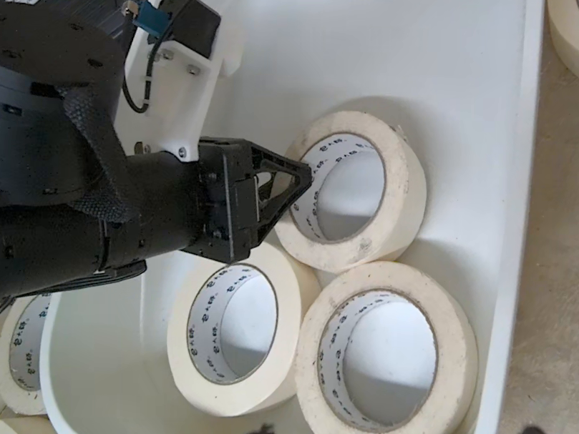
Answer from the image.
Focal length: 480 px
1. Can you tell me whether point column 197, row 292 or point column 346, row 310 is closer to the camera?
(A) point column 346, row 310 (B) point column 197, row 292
(A)
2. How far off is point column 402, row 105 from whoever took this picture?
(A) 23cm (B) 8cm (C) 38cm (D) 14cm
(C)
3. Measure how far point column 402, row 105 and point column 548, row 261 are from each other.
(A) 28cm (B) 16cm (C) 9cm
(B)
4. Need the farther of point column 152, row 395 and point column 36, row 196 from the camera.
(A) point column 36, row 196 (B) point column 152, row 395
(B)
